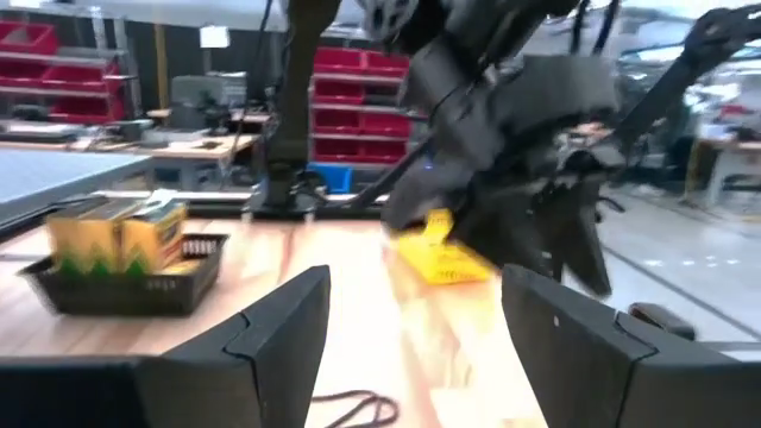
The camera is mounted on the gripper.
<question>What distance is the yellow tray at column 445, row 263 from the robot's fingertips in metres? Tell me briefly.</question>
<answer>The yellow tray is 0.365 m away.</answer>
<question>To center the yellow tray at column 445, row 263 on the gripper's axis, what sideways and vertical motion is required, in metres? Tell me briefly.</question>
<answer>Shift 0.063 m right and 0.156 m down.</answer>
